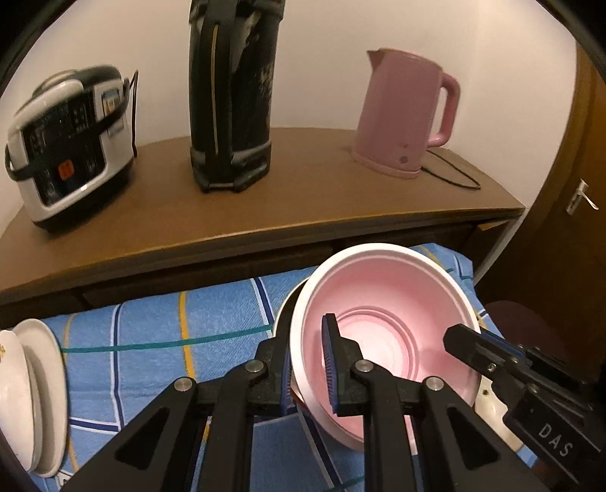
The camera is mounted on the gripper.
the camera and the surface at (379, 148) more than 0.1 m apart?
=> yes
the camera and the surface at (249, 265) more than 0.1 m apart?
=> yes
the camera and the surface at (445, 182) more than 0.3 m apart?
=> yes
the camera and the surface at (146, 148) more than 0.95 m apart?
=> no
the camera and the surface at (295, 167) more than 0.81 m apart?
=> no
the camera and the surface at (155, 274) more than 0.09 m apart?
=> yes
